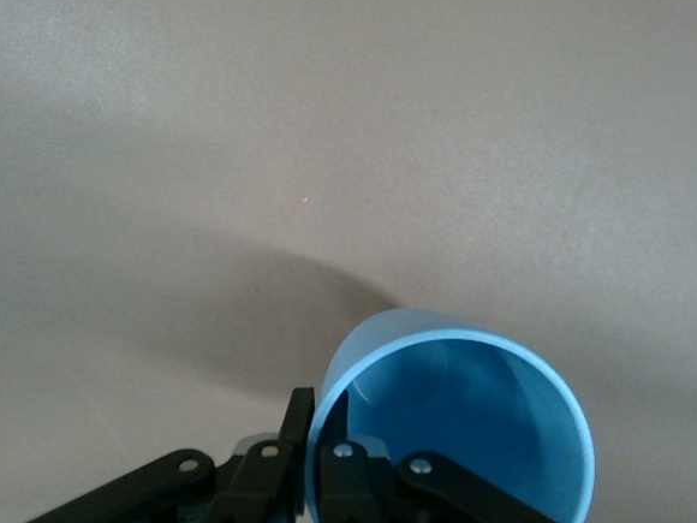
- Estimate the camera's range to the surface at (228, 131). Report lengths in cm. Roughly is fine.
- 21 centimeters
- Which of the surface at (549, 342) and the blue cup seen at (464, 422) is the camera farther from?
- the surface at (549, 342)
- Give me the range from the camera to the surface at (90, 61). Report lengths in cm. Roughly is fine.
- 20 centimeters
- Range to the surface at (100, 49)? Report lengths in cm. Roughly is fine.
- 20 centimeters
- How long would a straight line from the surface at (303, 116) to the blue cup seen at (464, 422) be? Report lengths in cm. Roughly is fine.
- 15 centimeters
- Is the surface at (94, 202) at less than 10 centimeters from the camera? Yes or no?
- no
